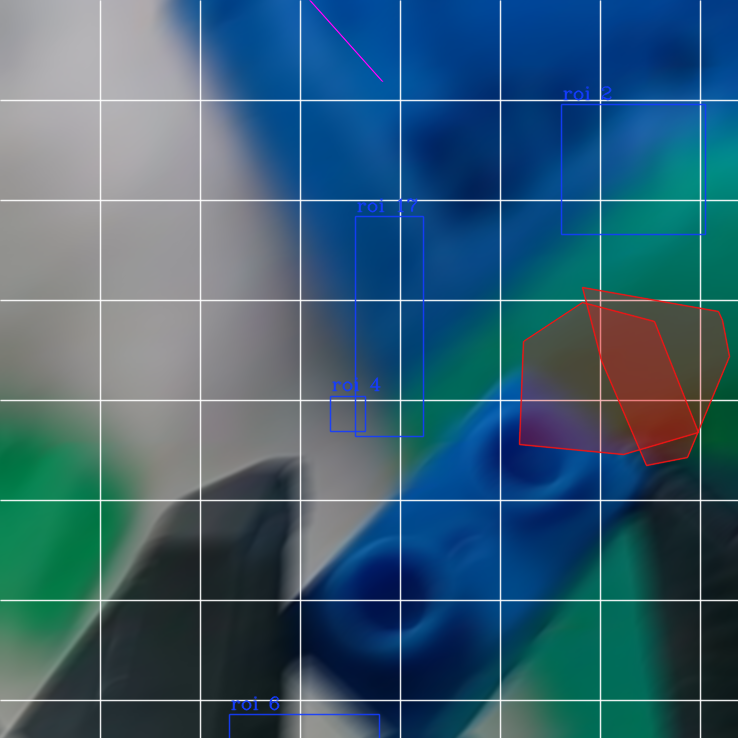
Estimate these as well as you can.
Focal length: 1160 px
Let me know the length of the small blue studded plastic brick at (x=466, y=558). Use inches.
1.2 in
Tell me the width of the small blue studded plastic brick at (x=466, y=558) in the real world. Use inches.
0.6 in
